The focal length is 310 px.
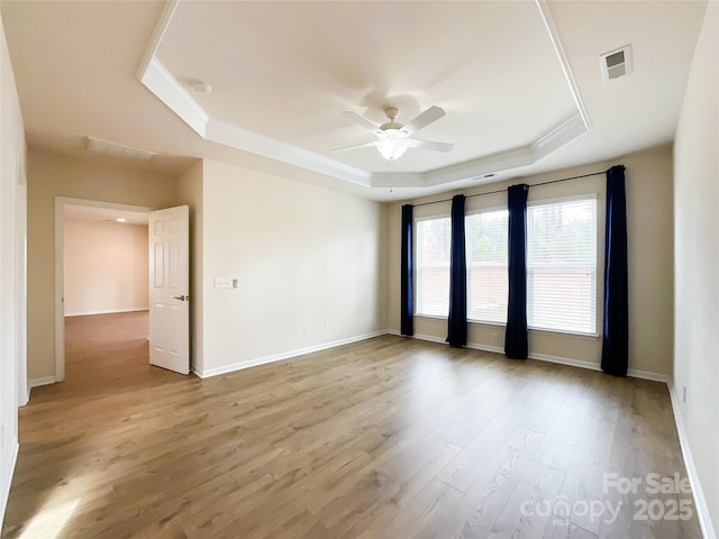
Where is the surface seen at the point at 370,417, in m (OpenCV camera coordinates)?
(0.10, 1.36, 2.83)

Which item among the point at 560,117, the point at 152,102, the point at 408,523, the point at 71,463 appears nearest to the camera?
the point at 408,523

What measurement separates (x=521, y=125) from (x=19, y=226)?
16.1 ft

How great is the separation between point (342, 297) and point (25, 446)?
159 inches

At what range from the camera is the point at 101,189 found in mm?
4020

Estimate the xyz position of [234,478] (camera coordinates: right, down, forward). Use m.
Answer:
(-0.81, 1.36, 2.00)

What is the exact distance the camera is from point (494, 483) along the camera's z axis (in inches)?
77.1

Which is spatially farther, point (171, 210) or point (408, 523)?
point (171, 210)

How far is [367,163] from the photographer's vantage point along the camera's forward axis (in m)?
4.62

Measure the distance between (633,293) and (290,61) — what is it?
459cm

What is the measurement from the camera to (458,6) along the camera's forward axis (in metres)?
1.77

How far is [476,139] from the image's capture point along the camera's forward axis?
12.3 ft

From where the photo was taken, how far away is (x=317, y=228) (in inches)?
204

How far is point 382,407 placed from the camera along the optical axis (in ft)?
9.98

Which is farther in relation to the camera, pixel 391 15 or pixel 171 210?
pixel 171 210

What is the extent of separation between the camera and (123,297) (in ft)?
31.6

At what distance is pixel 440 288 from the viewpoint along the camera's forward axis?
5832 millimetres

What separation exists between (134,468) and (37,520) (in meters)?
0.49

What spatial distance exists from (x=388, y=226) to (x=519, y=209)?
265 centimetres

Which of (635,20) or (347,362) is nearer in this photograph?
(635,20)

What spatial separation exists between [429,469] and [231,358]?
2.97 metres

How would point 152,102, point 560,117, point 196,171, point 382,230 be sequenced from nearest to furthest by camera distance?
point 152,102 → point 560,117 → point 196,171 → point 382,230

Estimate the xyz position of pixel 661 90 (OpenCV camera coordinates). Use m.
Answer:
(2.34, -1.39, 2.39)
